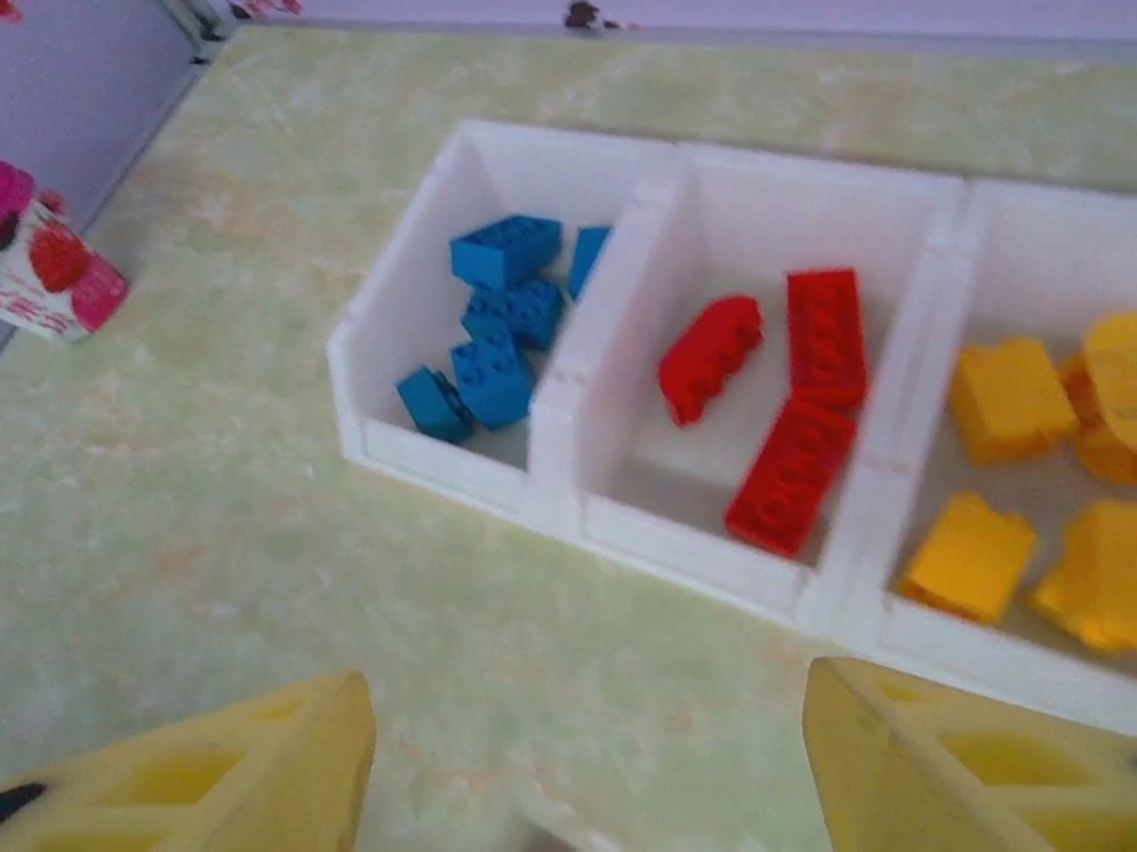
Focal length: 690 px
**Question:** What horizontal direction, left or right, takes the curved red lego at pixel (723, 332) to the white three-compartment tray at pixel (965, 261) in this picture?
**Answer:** right

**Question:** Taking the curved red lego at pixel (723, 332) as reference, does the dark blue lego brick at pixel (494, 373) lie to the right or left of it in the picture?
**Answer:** left

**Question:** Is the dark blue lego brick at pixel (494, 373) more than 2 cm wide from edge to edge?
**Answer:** yes

